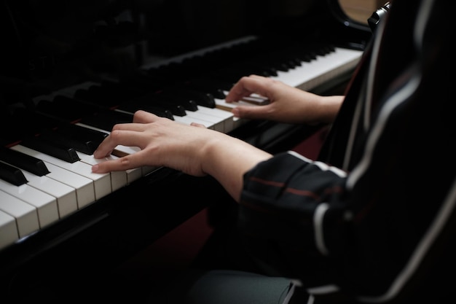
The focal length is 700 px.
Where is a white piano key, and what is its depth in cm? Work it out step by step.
Pixel: (77, 169)
Opposite edges: (17, 144), (111, 189)
Size in the image = sqrt((111 - 17)**2 + (189 - 144)**2) = 104 px
Real size ~ 13.0 cm
Depth = focal length * real size / size in the image = 700 * 13.0 / 104 = 87.5 cm
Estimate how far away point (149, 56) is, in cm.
118.7
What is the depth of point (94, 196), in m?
0.877
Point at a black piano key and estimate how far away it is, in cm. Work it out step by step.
Pixel: (66, 108)
Opposite edges: (36, 106), (99, 111)
Size in the image = sqrt((99 - 36)**2 + (111 - 106)**2) = 63 px
Real size ~ 9.4 cm
Depth = focal length * real size / size in the image = 700 * 9.4 / 63 = 104.4 cm
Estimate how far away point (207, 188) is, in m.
1.039
